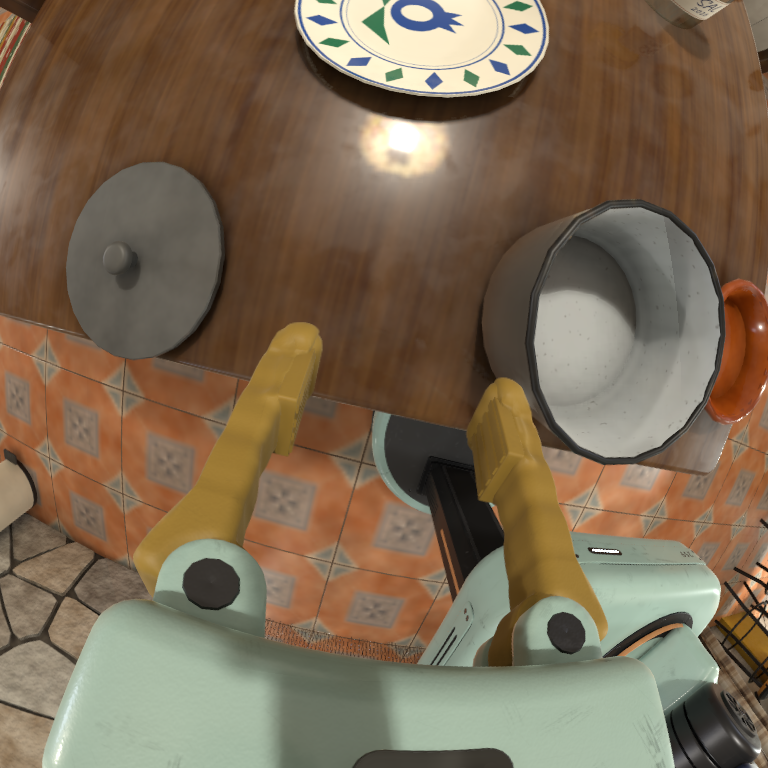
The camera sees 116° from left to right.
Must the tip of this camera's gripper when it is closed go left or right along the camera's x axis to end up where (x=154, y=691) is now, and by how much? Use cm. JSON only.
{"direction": "left", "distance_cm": 3.0}

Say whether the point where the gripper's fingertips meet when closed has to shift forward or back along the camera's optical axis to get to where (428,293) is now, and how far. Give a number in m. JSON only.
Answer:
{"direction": "forward", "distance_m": 0.097}

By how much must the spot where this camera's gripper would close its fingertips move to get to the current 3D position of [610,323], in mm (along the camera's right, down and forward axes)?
(157, -45, 100)

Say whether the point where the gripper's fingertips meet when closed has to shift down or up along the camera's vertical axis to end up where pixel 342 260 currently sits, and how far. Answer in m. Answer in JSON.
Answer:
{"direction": "up", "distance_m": 0.078}

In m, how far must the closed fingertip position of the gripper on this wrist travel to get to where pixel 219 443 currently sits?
0.07

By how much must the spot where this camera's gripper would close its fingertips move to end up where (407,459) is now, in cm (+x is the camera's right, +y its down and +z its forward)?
(4.9, 17.4, 72.9)

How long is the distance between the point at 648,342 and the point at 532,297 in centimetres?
15.1

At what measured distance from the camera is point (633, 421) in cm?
20.5

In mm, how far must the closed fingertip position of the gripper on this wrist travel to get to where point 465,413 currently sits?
128

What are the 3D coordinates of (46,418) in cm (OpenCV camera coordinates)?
(-128.2, 13.1, 102.7)

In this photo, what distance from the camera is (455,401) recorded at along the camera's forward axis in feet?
0.82

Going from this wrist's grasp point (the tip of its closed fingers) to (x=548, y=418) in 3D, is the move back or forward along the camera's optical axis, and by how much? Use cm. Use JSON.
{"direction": "forward", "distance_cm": 2.6}

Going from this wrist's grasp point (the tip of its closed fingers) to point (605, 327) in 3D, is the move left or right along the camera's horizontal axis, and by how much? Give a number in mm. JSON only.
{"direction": "right", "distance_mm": 153}

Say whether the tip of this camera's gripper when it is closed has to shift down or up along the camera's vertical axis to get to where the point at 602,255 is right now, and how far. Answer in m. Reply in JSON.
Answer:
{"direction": "up", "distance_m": 0.092}

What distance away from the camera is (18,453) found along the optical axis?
106.0cm

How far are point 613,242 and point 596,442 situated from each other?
0.448 feet

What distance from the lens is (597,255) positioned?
22.5cm

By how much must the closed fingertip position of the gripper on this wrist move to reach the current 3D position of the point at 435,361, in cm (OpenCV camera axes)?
(2.8, -1.6, 10.7)

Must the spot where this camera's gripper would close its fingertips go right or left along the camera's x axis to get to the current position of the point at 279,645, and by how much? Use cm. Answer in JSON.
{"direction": "left", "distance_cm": 1.8}

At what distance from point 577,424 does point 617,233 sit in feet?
0.42
